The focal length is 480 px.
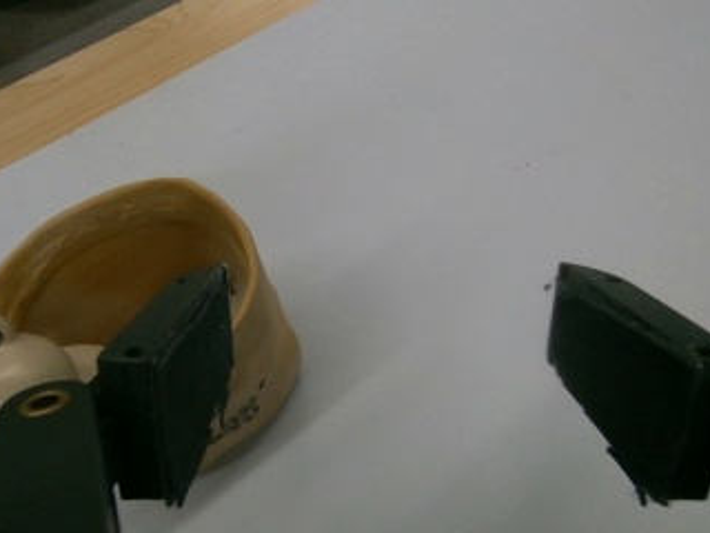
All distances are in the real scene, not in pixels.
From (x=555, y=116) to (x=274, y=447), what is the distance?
0.690 feet

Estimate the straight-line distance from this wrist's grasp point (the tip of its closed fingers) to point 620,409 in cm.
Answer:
5.3

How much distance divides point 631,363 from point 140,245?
0.143 m

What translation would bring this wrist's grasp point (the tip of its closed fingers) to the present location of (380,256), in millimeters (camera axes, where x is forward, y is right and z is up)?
(104, 5, 12)

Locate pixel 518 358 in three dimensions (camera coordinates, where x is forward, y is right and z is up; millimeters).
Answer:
(193, 65, -37)

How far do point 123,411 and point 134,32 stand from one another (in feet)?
1.139

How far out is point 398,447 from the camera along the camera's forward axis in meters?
0.180

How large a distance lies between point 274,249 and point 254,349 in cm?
9.6

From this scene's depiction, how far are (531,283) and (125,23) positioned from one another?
1428 millimetres

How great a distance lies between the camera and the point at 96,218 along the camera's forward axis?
14.5 cm

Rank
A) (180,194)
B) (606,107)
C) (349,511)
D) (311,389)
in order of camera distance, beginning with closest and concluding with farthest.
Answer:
1. (180,194)
2. (349,511)
3. (311,389)
4. (606,107)

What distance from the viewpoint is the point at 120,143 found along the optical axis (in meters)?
0.257

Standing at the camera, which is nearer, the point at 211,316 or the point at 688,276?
the point at 211,316

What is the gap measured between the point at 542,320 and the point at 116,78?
0.976 ft

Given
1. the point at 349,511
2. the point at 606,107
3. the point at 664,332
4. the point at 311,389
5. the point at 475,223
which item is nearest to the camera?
the point at 664,332

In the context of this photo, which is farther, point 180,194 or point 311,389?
point 311,389

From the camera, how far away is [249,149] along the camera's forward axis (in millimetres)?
250

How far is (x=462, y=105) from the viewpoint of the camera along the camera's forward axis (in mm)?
257

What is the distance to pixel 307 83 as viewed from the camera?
270mm

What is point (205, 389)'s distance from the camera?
0.268 feet

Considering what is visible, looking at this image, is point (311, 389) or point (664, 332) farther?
point (311, 389)

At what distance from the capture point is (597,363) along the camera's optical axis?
0.282 feet

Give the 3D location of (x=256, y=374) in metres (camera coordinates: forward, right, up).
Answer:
(0.145, -0.030, -0.033)

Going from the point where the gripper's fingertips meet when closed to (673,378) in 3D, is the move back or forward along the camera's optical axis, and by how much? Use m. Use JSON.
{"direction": "back", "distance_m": 0.043}

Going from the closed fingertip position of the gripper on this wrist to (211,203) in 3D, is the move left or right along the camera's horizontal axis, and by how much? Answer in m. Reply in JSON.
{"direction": "left", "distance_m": 0.047}

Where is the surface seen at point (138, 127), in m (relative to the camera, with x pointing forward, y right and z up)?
(0.261, -0.119, 0.076)

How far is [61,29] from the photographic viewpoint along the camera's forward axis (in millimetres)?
1267
